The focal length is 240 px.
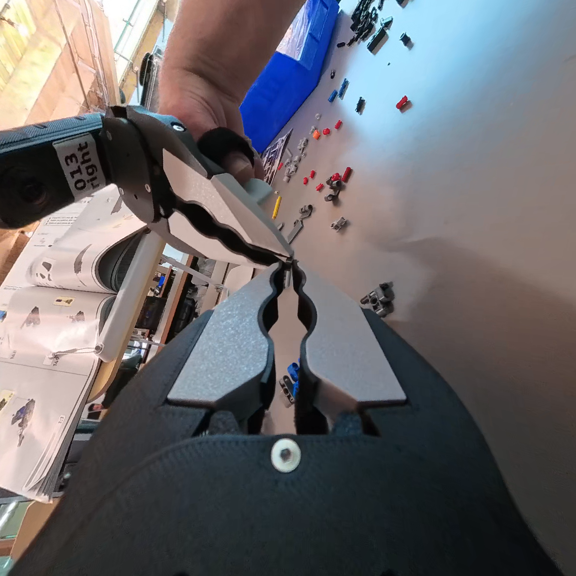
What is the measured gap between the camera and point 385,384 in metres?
0.067

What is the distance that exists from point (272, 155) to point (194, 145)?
0.489m

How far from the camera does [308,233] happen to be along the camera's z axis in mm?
306

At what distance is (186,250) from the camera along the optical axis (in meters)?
0.194

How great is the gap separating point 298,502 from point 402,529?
17 mm

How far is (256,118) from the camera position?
55.8 centimetres

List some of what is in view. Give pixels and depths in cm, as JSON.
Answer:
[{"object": "blue bin", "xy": [280, 87], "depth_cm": 46.9}, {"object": "open instruction booklet", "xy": [37, 311], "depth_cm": 36.9}]

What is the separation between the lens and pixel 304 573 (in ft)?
0.119

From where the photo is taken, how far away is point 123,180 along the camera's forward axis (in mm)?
185

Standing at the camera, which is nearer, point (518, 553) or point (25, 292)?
point (518, 553)

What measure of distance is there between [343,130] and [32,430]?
55.6 centimetres

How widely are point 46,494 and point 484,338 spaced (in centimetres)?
46.9

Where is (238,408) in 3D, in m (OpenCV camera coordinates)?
(-0.014, 0.034, 0.068)

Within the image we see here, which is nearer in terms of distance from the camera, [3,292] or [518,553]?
[518,553]

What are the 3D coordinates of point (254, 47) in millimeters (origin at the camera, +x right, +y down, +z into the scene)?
(-26, -191, 191)

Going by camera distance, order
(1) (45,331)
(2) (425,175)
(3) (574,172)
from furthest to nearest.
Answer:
(1) (45,331) → (2) (425,175) → (3) (574,172)

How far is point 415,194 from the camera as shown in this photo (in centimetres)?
18.1

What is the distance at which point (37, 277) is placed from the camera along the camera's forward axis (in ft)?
1.274
